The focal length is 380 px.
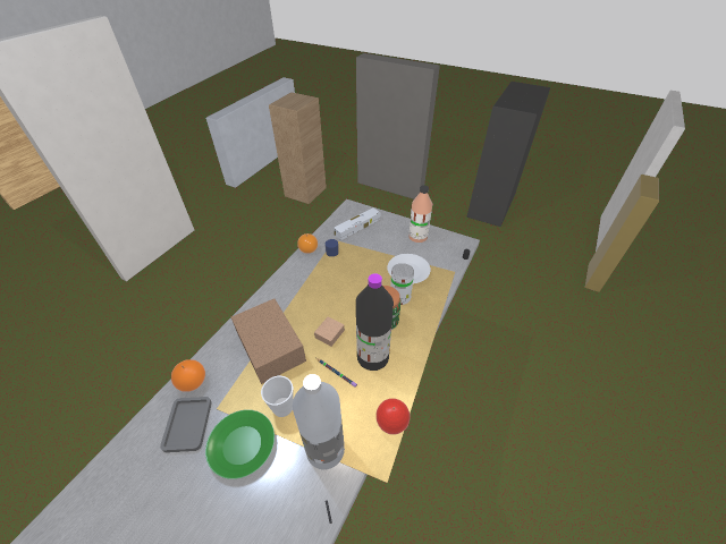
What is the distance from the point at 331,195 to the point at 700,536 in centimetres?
248.6

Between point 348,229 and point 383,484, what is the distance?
961 mm

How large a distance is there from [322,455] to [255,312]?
0.440m

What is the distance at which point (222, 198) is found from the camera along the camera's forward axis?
107.59 inches

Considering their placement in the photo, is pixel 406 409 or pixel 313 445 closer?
pixel 313 445

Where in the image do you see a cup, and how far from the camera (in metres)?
[277, 394], 0.942 metres

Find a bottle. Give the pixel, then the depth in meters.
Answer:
(373, 324), 0.867 meters

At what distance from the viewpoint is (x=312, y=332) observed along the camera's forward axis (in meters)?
1.100

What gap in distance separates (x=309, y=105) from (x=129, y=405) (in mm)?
1844

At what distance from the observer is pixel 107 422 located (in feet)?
5.221

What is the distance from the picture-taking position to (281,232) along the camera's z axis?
2.460 m

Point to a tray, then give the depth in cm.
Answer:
(186, 424), 91.2 cm

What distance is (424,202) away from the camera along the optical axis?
1.269 meters

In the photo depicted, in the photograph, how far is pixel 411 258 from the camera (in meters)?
1.300

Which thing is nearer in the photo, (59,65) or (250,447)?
(250,447)

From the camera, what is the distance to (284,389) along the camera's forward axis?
93.3 centimetres

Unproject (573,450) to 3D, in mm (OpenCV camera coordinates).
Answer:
(833, 708, 1503)

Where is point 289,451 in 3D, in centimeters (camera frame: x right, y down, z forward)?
(-16.8, 41.2, 87.0)

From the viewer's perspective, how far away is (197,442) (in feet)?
2.858

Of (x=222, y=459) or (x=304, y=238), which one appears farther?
(x=304, y=238)
